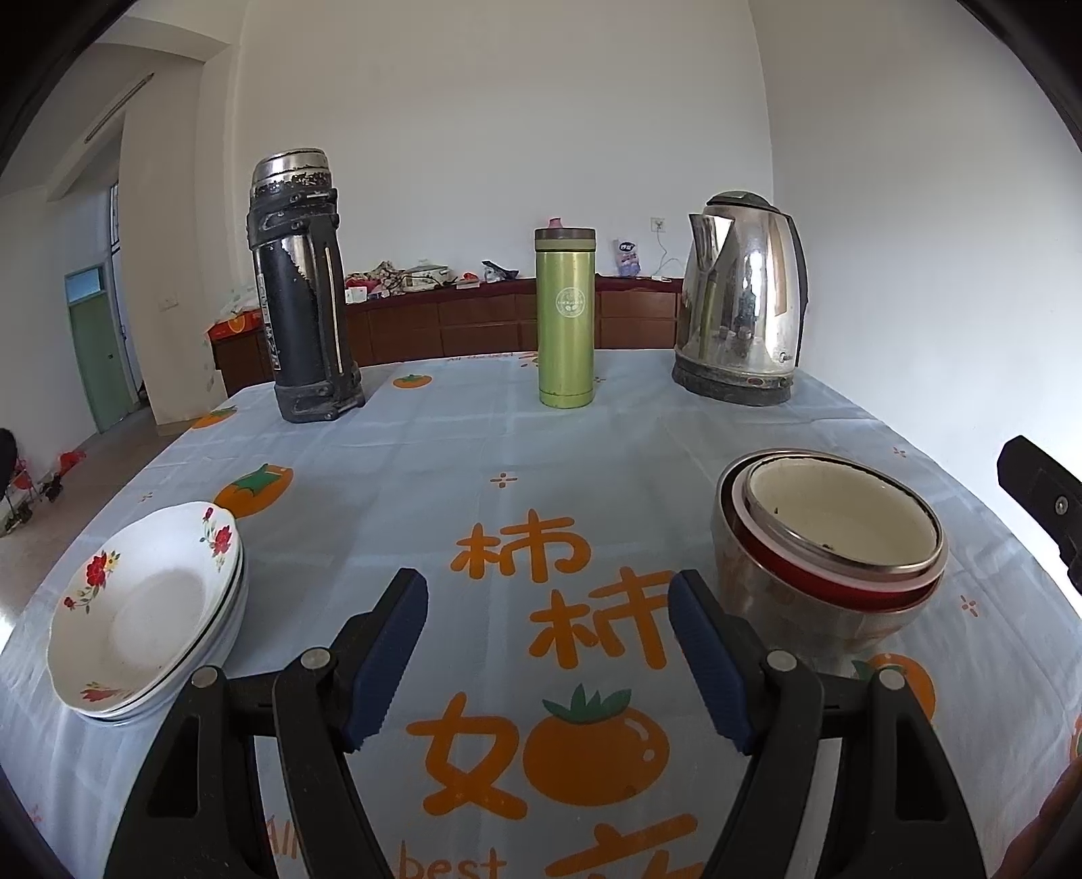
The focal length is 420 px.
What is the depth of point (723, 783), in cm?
11.4
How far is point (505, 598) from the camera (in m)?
0.212
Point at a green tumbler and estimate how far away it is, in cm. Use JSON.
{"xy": [565, 251], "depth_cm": 35.8}
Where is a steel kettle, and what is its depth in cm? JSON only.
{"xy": [745, 276], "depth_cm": 39.0}
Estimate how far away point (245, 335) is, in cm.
194.3
